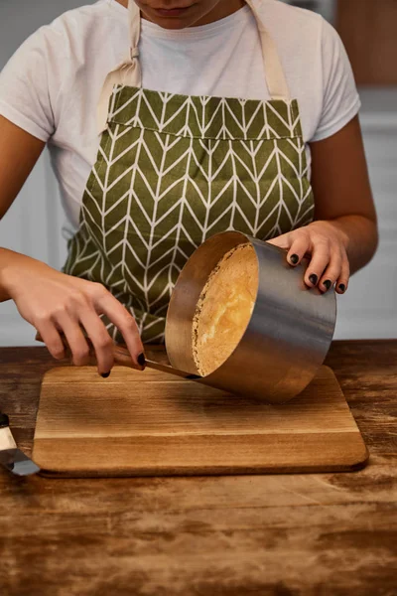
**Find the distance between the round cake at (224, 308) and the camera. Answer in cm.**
That's 134.6 cm.

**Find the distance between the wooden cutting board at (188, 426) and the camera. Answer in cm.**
That's 127.1 cm.

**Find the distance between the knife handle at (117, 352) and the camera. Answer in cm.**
That's 127.0 cm.

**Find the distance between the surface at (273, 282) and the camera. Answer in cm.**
That's 122.8 cm.

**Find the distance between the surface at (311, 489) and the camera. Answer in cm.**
That's 118.2 cm.

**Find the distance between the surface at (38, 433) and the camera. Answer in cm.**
That's 125.9 cm.

